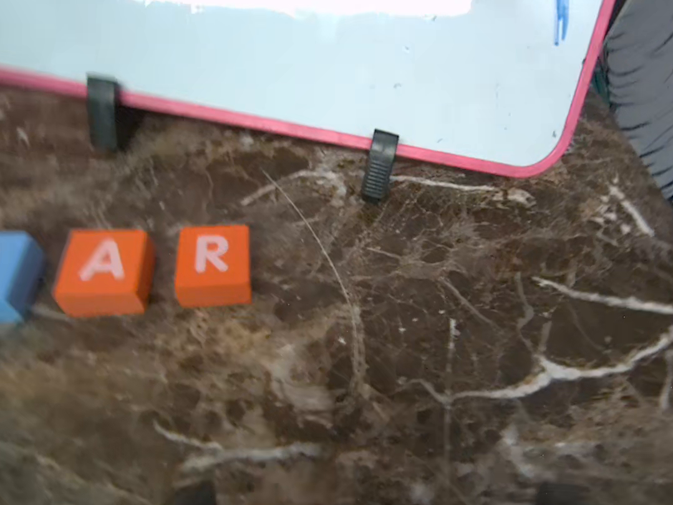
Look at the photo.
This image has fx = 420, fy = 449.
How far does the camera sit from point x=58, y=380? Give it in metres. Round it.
~0.16 metres.
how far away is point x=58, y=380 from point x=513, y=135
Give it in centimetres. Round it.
~23 centimetres.
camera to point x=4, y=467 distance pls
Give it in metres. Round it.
~0.15 metres.
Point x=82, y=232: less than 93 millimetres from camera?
No.
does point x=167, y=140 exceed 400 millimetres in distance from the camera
No.
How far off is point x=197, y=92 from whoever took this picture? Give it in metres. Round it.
~0.22 metres.
